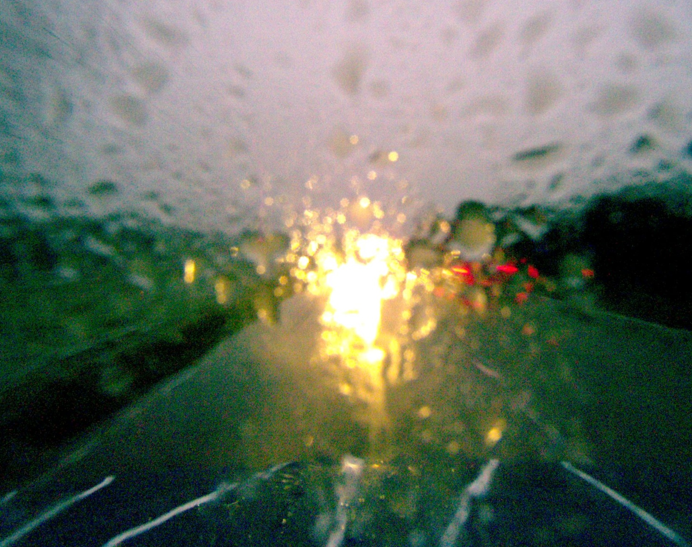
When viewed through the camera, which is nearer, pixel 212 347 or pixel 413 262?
pixel 212 347

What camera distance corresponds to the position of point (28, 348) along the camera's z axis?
22915 millimetres

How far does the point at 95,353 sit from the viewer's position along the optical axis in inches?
823

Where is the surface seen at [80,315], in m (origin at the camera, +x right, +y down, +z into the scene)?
(-22.41, 3.45, 35.76)

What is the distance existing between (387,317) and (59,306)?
44607 mm

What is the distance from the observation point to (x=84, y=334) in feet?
85.8

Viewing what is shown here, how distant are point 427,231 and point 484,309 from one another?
182 ft

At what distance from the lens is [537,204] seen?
2426cm

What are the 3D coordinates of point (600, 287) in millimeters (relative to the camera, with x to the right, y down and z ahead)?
(10875, 585, 17203)

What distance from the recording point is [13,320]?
34.4m

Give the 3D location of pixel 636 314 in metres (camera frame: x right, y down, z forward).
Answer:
(6.63, 0.92, 9.18)

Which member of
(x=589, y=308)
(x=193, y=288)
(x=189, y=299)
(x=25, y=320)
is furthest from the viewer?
(x=193, y=288)

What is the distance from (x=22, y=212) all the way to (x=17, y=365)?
1501 centimetres

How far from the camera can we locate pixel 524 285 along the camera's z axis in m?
9.85

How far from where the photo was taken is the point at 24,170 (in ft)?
27.8

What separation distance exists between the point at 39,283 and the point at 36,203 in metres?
78.3

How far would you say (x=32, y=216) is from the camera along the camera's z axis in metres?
8.31

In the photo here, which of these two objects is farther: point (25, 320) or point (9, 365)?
point (25, 320)

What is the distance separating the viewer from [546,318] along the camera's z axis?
30.8 ft

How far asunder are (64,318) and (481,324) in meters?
36.2

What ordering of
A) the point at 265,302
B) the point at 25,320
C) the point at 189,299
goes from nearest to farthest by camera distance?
the point at 265,302 < the point at 25,320 < the point at 189,299

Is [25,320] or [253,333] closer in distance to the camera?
[253,333]

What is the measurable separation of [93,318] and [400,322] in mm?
31753
